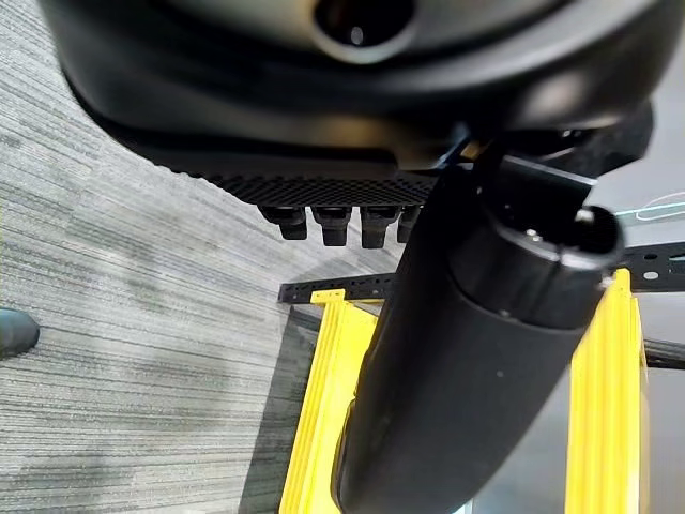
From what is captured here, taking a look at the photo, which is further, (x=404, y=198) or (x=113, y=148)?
(x=113, y=148)

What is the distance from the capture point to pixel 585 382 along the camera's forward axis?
35.1cm

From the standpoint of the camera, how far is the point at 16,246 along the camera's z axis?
1.473ft

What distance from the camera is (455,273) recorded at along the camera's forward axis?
6.5 cm

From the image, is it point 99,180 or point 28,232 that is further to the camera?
point 99,180

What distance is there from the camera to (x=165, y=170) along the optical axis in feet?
1.949

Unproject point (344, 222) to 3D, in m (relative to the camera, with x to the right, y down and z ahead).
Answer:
(-0.007, -0.026, 0.173)

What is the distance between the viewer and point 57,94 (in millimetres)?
501

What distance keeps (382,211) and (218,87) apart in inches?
3.31

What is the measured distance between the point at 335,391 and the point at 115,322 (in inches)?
14.90

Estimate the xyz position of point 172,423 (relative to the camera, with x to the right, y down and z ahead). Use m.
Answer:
(-0.327, 0.271, 0.575)

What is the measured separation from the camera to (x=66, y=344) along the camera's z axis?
0.482 metres

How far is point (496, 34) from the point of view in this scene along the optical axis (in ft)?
0.135

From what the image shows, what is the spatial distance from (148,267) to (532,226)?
64.1 cm

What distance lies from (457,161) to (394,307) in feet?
0.122

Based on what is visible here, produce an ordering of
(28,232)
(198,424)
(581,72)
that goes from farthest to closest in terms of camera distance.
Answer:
1. (198,424)
2. (28,232)
3. (581,72)

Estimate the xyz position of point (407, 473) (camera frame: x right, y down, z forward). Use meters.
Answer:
(0.015, 0.060, 0.096)

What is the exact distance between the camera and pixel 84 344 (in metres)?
0.496

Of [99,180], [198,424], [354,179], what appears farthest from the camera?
[198,424]

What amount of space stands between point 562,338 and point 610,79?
0.146ft

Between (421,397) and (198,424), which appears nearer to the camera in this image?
(421,397)

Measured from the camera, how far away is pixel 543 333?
6.4cm
